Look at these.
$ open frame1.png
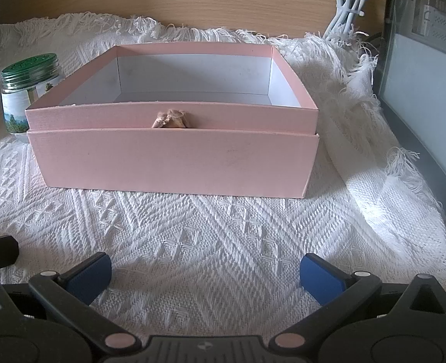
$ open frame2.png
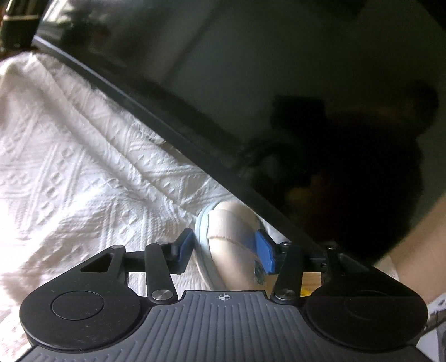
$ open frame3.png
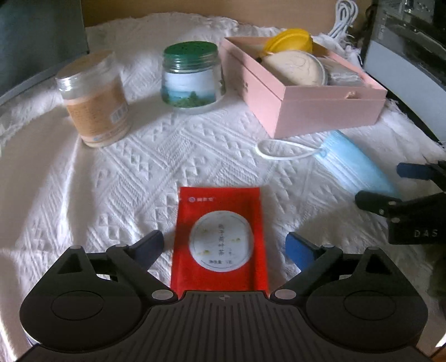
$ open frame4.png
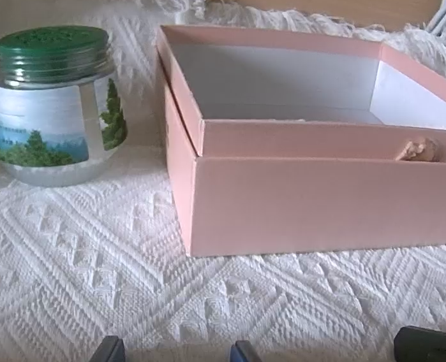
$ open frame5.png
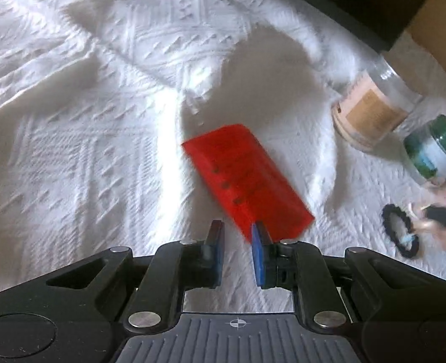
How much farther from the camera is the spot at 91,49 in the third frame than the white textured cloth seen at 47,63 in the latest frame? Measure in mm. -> 39mm
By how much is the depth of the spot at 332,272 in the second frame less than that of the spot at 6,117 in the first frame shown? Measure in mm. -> 164mm
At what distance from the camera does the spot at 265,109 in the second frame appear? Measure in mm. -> 177mm
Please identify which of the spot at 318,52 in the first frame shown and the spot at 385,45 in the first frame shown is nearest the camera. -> The spot at 385,45 in the first frame shown
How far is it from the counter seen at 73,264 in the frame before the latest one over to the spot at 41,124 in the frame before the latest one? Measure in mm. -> 81mm
